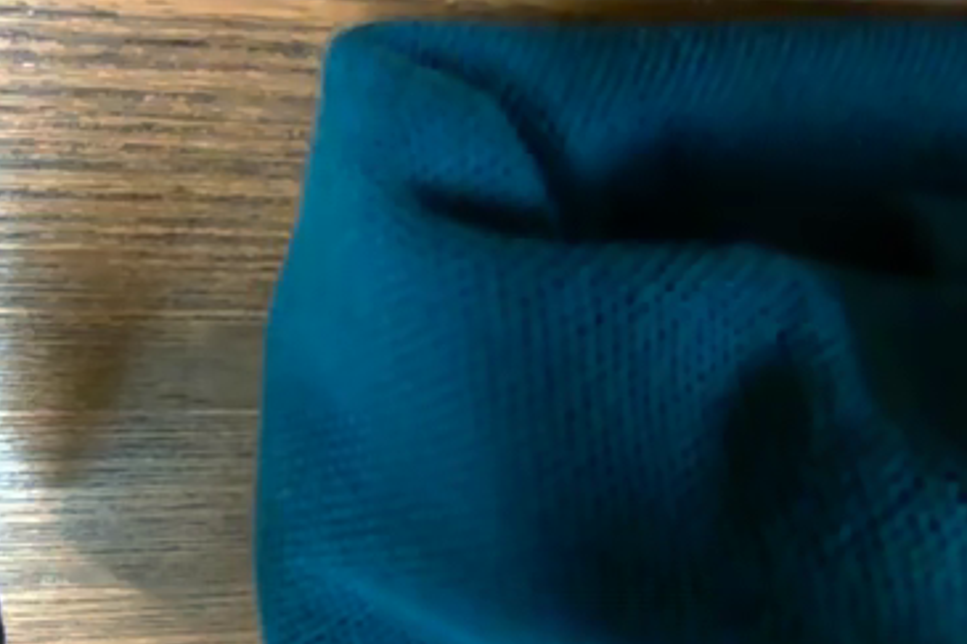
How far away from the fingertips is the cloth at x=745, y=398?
47 mm

